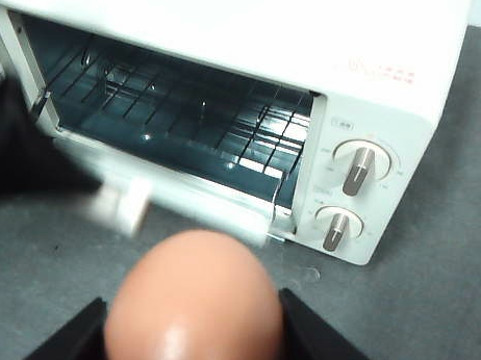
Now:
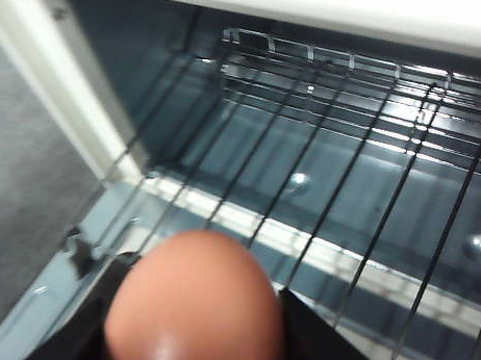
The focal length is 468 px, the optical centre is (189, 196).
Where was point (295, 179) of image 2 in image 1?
[143, 137]
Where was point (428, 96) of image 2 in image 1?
[212, 96]
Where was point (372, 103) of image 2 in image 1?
[184, 99]
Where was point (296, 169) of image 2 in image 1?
[143, 131]
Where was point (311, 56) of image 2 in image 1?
[156, 73]
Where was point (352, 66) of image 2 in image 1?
[176, 79]
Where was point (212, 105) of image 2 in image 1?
[100, 96]
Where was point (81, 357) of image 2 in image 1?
on the gripper
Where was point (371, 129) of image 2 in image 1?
[184, 113]
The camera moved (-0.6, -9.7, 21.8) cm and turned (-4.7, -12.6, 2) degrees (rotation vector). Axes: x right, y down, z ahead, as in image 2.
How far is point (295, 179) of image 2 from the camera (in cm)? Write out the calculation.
Same point in image 1: (143, 137)
Lens distortion: small
With the camera's turn undone = (143, 137) rotated by (4.7, 12.6, -2) degrees = (244, 97)
Disparity in y = 97 − 179 = -82 px
Pixels from centre = 97 − 196 = -99 px
Depth = (focal length × move down − pixels from centre × move ahead) ÷ disparity = (468 × (-9.7) − (-99) × 21.8) ÷ (-82) = (-4539.6 − (-2158.2)) ÷ (-82) = -2381.4 ÷ (-82) = 29.0 cm
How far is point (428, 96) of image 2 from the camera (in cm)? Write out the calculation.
Same point in image 1: (212, 96)
Lens distortion: small
With the camera's turn undone = (212, 96) rotated by (4.7, 12.6, -2) degrees = (315, 48)
Disparity in x = 315 − 428 = -113 px
Pixels from centre = 315 − 189 = 126 px
Depth = (focal length × move right − pixels from centre × move ahead) ÷ disparity = (468 × (-0.6) − 126 × 21.8) ÷ (-113) = (-280.8 − 2746.8) ÷ (-113) = -3027.6 ÷ (-113) = 26.8 cm
